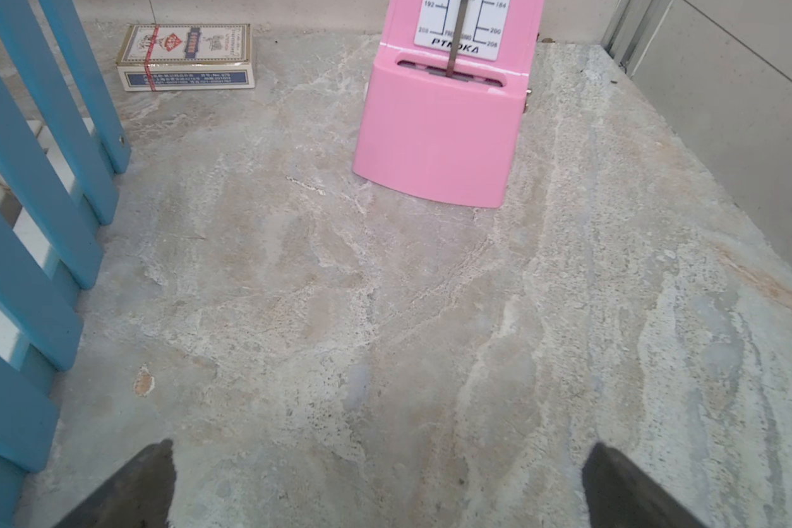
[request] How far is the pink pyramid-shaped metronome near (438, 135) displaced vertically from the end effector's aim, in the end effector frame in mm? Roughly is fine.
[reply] up 23 mm
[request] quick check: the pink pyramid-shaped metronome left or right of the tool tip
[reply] right
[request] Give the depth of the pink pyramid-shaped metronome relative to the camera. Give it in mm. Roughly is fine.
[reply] about 225 mm
